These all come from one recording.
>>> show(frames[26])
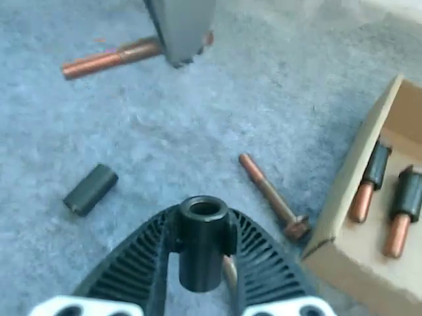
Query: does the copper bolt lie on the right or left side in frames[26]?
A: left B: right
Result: B
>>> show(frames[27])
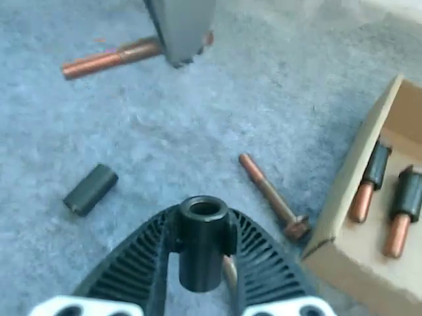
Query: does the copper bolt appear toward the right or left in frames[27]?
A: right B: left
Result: A
